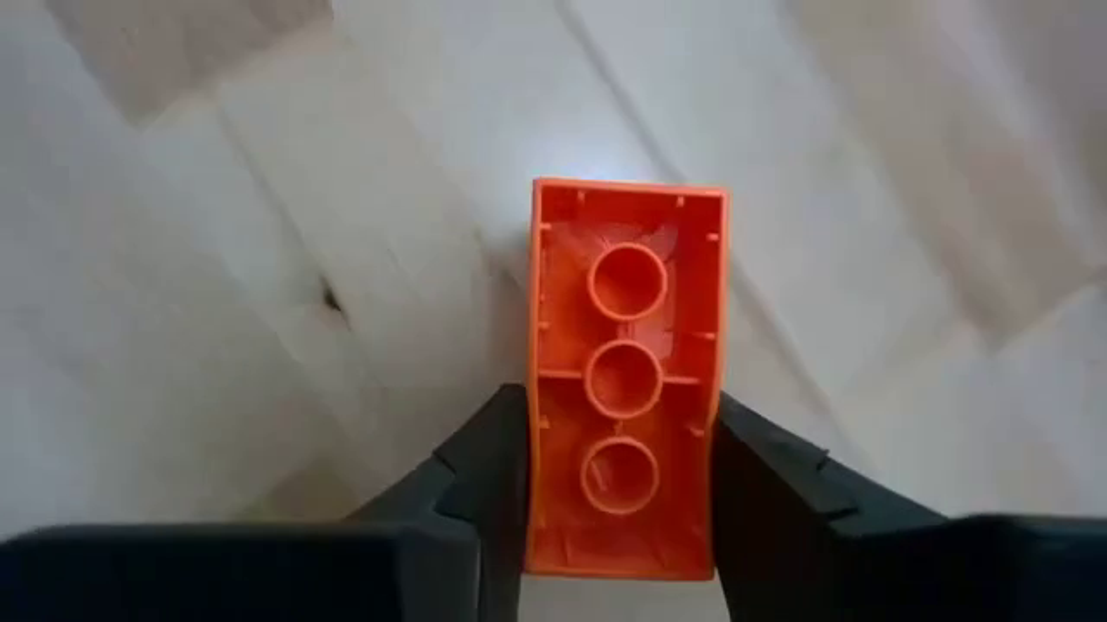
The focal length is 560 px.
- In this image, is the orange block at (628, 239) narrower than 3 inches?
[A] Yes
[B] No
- [A] Yes
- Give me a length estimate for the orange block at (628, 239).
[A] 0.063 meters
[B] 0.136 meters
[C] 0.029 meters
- [A] 0.063 meters
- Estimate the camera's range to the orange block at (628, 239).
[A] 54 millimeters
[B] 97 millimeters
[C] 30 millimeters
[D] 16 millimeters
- [B] 97 millimeters
